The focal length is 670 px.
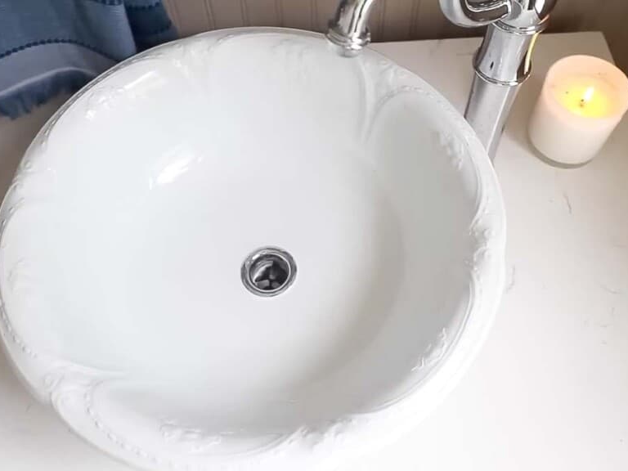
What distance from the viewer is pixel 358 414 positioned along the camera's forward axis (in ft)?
1.53

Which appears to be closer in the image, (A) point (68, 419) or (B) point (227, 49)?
(A) point (68, 419)

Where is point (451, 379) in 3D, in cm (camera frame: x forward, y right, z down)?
(48, 10, 11)

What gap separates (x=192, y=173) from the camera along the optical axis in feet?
2.21

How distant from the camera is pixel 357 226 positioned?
2.08 ft

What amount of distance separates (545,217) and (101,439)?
1.52 feet

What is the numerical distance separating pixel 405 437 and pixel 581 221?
29 cm

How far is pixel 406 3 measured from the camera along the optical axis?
2.50 feet

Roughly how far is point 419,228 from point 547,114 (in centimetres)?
19

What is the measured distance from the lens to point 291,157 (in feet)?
2.20

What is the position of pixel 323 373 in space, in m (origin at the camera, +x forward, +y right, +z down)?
(0.56, 0.01, 0.12)

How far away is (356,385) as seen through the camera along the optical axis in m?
0.54

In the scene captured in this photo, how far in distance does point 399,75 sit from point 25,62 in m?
0.37

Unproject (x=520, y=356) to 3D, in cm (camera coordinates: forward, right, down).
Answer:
(60, 19, 11)

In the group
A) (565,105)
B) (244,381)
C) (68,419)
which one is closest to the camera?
(68,419)

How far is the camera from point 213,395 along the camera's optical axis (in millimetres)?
550

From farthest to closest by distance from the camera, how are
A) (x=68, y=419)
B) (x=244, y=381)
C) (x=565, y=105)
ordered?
(x=565, y=105), (x=244, y=381), (x=68, y=419)

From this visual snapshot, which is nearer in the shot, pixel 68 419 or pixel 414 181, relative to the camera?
pixel 68 419

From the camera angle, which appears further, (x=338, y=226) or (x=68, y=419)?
(x=338, y=226)

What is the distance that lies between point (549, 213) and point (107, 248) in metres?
0.43

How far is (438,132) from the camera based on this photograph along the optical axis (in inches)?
22.9

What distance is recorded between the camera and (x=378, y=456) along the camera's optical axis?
0.56 metres

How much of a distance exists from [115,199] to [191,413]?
230mm
